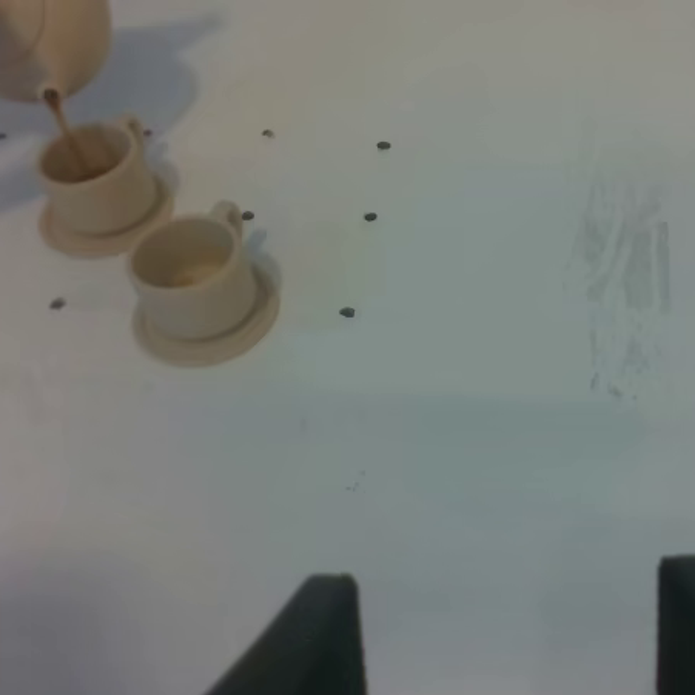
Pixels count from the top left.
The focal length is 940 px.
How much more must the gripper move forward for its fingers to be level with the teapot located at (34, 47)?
I'd say 0.40 metres.
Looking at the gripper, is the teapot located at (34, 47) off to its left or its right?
Left, as far as I can tell.
